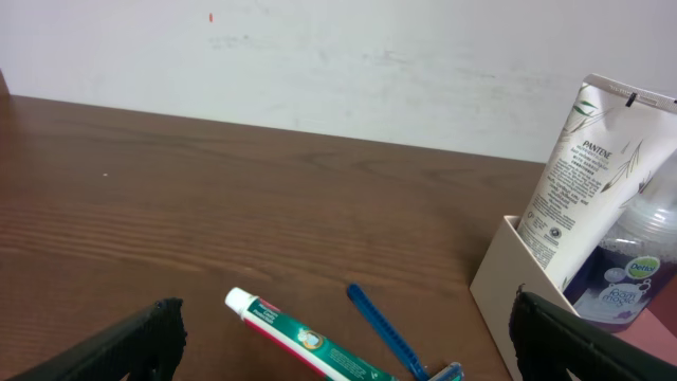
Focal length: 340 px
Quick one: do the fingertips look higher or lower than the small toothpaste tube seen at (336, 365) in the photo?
Higher.

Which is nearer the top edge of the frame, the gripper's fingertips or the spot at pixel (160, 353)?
The gripper's fingertips.

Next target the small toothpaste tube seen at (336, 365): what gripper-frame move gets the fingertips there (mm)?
Left: 2 millimeters, down: 147 millimeters, forward: 94 millimeters.

